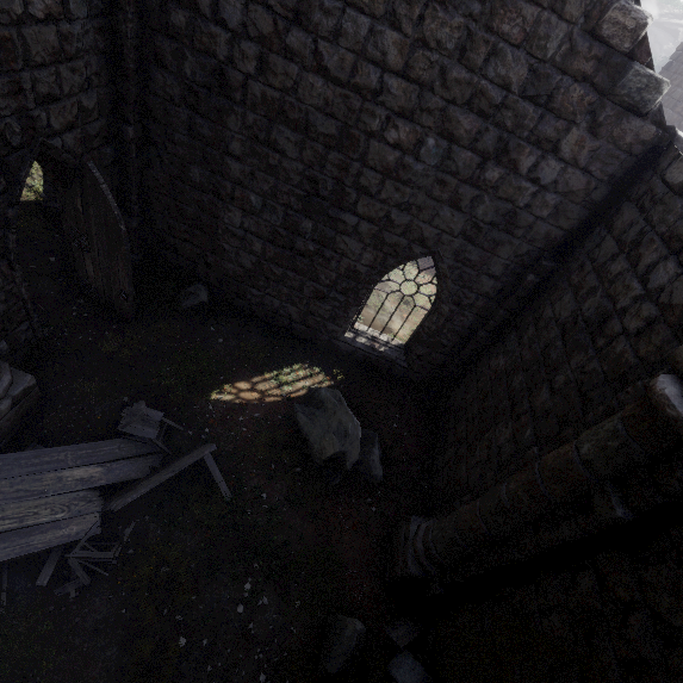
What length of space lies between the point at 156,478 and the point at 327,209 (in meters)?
5.86

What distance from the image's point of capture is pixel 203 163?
7710mm

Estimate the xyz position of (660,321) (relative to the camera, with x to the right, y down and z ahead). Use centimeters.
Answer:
(399, -25, 479)

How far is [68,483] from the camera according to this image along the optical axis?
19.3 ft

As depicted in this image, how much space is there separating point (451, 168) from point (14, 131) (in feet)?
21.7

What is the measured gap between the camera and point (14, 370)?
20.8ft

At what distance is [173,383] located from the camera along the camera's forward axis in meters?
7.64

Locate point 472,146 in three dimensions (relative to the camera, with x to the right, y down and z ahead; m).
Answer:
(2.22, -3.31, 6.58)

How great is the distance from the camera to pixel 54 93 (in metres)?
5.70

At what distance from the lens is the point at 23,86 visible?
5.20 meters

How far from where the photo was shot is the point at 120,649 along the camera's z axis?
5283mm

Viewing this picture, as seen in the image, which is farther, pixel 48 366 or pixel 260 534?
pixel 48 366

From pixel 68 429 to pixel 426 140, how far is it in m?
8.14

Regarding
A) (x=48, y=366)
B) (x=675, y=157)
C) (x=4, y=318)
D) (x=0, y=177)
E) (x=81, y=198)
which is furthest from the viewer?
(x=48, y=366)

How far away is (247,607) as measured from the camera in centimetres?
594

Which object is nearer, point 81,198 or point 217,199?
point 81,198

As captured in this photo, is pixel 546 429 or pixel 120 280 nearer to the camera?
pixel 546 429

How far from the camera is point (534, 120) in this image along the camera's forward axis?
621 cm

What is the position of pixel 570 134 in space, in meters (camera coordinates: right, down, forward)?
(3.67, -3.32, 6.24)

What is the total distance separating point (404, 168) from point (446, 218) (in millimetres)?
1245

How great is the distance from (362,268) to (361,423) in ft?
12.3

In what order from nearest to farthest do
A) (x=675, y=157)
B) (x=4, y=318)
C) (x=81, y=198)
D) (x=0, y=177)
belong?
(x=0, y=177) → (x=675, y=157) → (x=4, y=318) → (x=81, y=198)

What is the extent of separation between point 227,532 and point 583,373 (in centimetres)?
633
